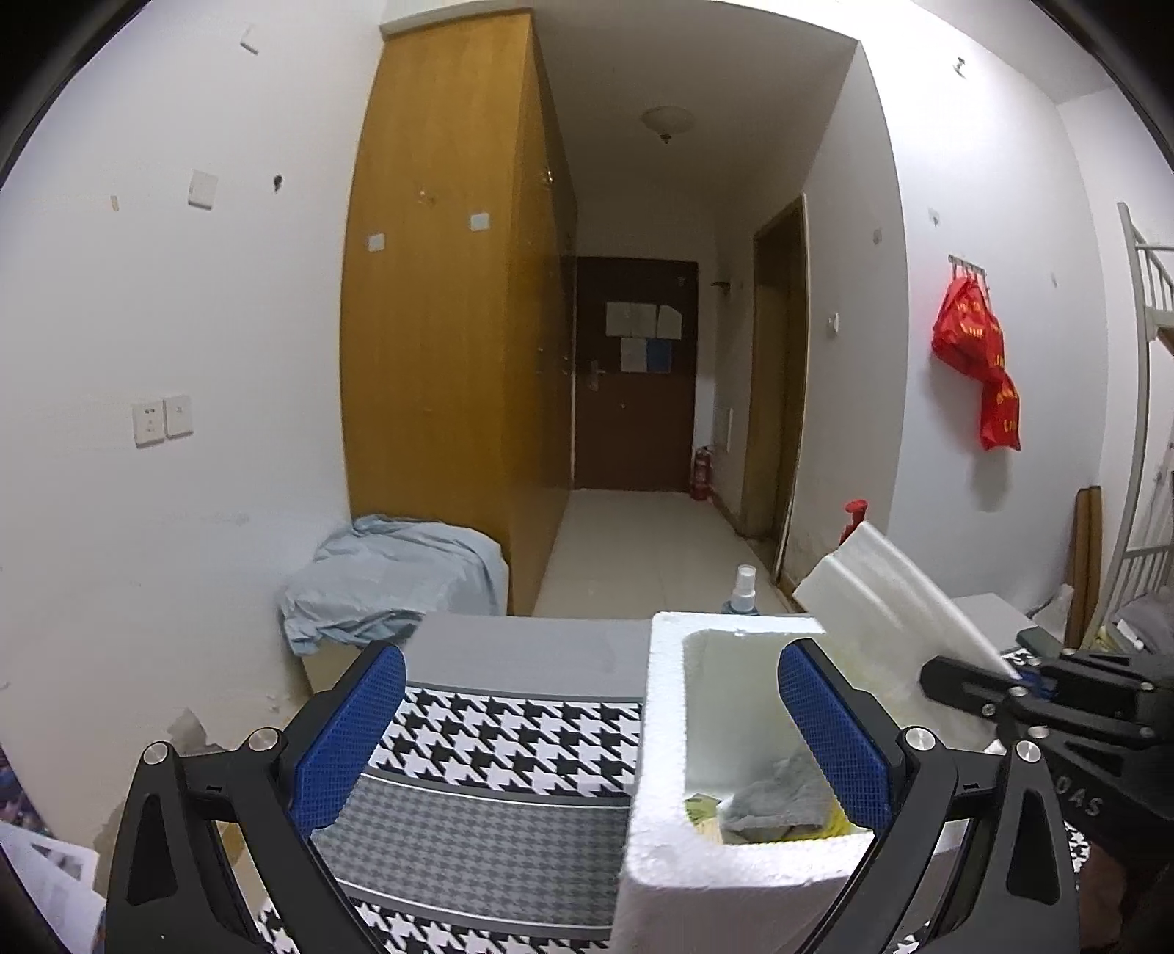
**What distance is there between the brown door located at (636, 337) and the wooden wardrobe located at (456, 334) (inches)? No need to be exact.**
Approximately 104 in.

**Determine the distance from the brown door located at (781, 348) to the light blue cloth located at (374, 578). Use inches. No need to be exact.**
They're about 100 in apart.

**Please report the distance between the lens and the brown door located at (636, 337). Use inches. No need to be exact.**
Depth: 142 in.

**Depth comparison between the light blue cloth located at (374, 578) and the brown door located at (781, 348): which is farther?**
It's the brown door.

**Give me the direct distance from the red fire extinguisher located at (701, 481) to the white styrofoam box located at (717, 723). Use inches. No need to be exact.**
Somewhere around 141 in.

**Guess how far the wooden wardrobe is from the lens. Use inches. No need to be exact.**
Around 50 in.

